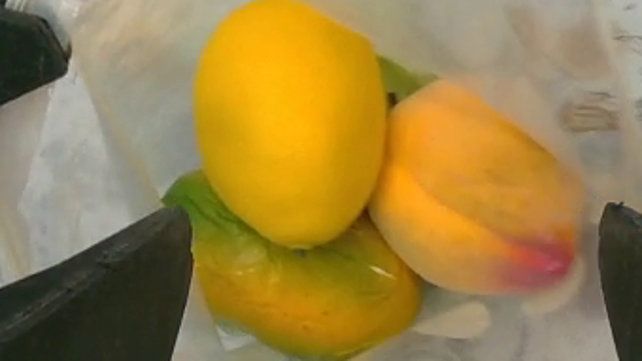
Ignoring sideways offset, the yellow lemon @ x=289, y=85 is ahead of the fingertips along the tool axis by 8 cm.
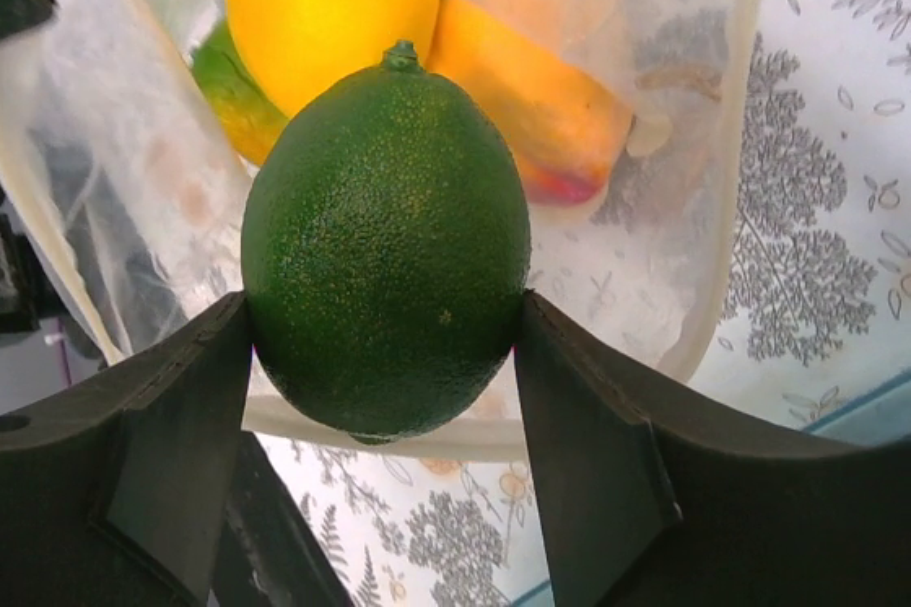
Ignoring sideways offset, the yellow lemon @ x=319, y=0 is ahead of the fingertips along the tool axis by 8 cm.
